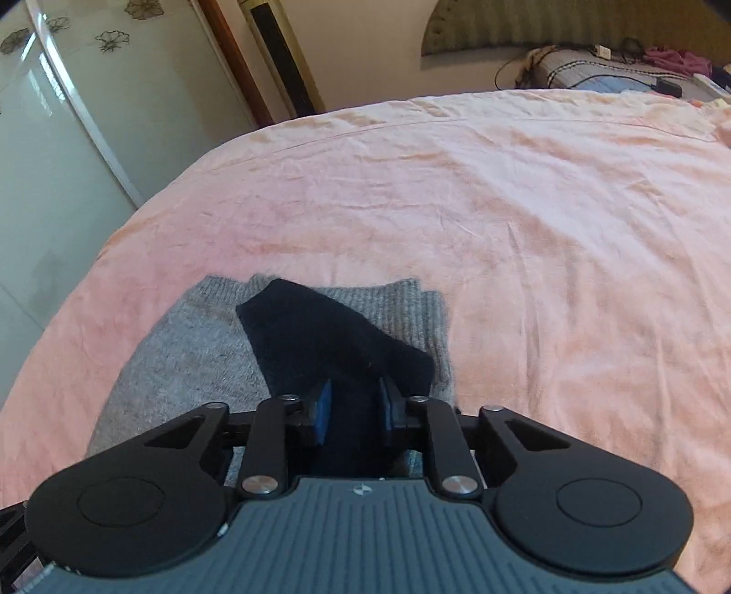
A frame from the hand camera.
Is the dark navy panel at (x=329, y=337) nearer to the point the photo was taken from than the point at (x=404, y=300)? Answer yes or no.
Yes.
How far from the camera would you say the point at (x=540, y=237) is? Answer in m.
0.205 metres.
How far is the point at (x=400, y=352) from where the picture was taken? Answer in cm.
14.4 centimetres.
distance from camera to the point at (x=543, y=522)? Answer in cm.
4.4 centimetres.
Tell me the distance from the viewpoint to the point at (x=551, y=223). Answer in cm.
21.0 centimetres.
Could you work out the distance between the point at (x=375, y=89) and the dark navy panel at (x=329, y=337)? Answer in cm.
127.2 centimetres.
